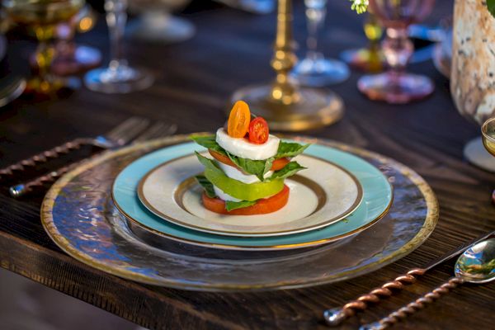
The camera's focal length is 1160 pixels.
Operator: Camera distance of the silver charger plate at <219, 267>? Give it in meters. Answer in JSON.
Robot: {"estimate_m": 0.883}
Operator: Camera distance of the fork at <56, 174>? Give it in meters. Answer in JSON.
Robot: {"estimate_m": 1.080}
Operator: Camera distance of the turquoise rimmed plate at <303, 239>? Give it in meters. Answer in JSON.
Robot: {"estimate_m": 0.895}
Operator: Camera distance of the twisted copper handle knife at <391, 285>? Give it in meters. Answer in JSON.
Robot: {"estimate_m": 0.880}
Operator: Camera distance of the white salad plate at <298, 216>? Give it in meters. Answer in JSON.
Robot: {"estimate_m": 0.946}
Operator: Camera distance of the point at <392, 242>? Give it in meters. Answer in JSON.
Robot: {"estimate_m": 0.920}
